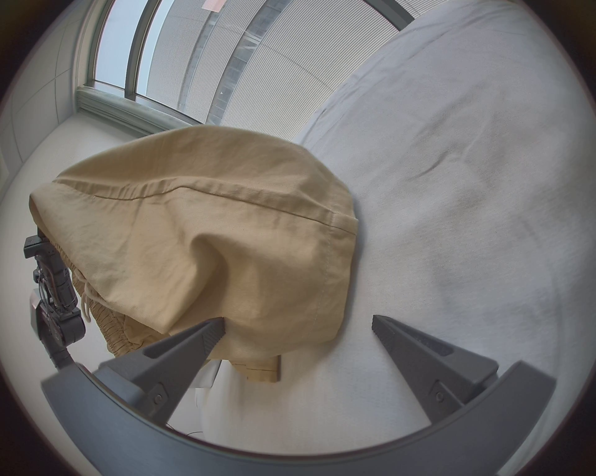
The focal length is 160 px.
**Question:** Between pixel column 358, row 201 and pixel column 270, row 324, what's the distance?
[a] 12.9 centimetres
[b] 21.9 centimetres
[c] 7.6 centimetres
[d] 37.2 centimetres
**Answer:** [a]

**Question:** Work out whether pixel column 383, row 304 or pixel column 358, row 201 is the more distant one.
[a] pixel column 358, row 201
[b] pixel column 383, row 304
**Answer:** [a]

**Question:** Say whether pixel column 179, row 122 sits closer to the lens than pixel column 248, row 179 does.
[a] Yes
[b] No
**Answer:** [b]

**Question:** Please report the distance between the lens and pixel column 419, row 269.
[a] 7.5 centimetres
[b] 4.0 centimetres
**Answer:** [a]

